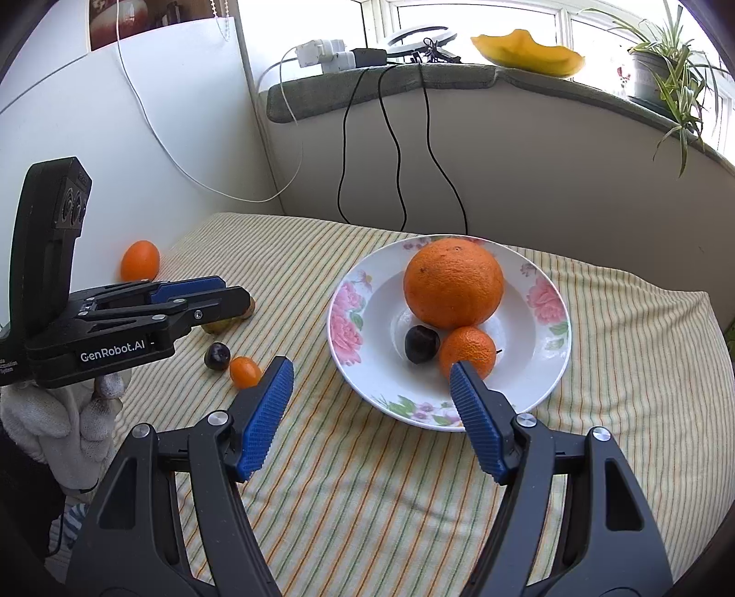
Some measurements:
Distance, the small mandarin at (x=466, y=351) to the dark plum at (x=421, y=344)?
3.6 cm
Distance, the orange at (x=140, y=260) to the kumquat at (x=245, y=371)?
28.3 cm
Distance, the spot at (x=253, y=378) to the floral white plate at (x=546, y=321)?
22.0 cm
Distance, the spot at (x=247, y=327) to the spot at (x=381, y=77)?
37.9 cm
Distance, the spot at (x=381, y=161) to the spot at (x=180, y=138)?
34.9 cm
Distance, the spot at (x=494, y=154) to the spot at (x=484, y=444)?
39.8 cm
